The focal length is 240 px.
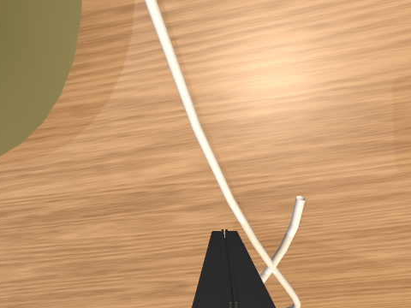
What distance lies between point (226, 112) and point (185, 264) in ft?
0.313

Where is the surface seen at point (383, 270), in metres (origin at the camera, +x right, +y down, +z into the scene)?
(0.104, 0.068, 0.143)

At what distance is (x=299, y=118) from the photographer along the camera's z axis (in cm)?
10.7

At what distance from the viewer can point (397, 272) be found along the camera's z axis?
14.3 centimetres

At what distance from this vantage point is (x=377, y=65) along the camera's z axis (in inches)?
3.86

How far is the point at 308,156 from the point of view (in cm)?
11.4

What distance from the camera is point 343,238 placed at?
0.439 ft

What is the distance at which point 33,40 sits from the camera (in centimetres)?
8.3

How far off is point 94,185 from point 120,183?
0.54 inches

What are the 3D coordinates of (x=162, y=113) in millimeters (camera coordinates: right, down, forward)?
(-19, -18, 106)

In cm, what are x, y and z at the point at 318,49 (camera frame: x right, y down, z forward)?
(4.5, -4.2, 9.6)

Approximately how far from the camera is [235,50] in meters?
0.096

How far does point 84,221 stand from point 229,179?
0.277 ft

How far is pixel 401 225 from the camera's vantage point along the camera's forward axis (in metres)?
0.130

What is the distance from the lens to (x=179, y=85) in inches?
3.82

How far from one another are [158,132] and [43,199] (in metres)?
0.075
